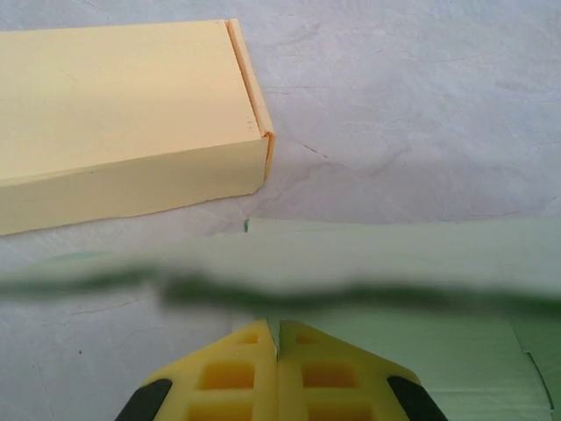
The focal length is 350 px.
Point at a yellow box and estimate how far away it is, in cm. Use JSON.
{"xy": [114, 114], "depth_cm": 17.0}
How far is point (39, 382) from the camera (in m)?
0.147
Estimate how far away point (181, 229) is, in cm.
18.8
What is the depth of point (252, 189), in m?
0.200
